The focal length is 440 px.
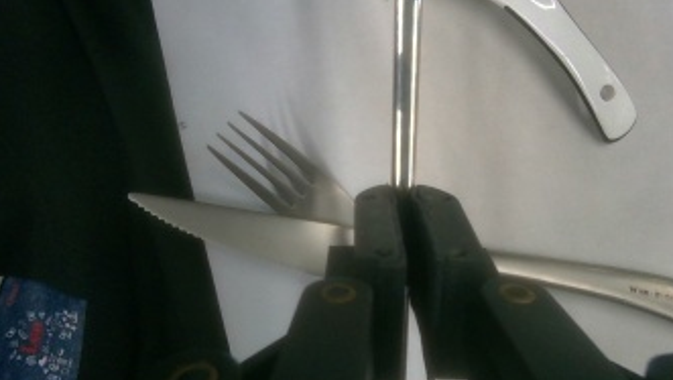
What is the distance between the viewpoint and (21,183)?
19.5 cm

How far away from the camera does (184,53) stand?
0.17m

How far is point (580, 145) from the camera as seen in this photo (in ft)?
0.56

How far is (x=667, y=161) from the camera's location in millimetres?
171

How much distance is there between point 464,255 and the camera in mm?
73

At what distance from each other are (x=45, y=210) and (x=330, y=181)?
0.414 ft

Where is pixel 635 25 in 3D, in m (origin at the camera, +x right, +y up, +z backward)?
(0.121, 0.067, -0.170)

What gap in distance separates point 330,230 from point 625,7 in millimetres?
148

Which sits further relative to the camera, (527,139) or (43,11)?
(43,11)

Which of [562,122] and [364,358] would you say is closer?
[364,358]

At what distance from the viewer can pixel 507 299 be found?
6.6cm

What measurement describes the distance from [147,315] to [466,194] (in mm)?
154

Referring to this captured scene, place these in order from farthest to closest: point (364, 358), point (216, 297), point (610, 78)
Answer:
point (216, 297)
point (610, 78)
point (364, 358)

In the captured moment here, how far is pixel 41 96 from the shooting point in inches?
7.77

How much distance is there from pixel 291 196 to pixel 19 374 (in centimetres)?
14.2

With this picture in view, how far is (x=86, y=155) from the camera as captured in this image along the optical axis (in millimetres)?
201

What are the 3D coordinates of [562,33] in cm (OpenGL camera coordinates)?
(8.4, 5.8, -15.9)

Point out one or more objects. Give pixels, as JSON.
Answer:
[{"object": "chopstick", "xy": [401, 70]}]
